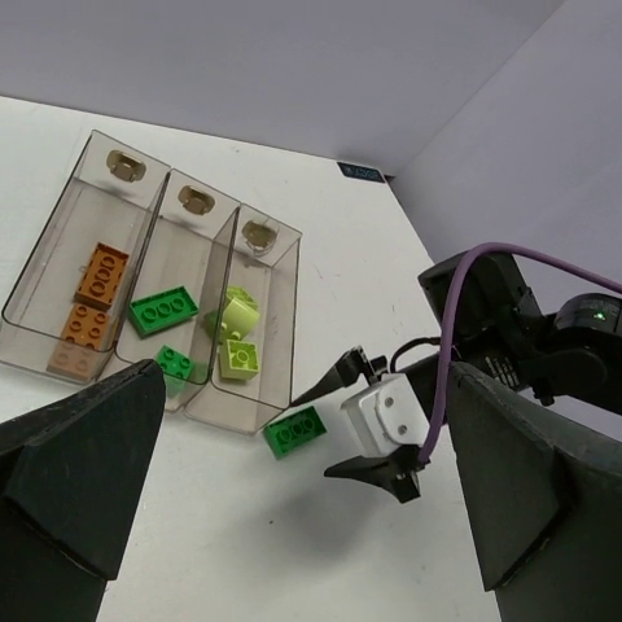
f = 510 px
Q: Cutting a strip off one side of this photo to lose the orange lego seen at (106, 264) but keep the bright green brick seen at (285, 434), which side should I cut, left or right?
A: left
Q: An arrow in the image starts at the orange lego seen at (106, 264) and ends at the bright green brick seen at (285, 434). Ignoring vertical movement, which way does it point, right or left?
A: right
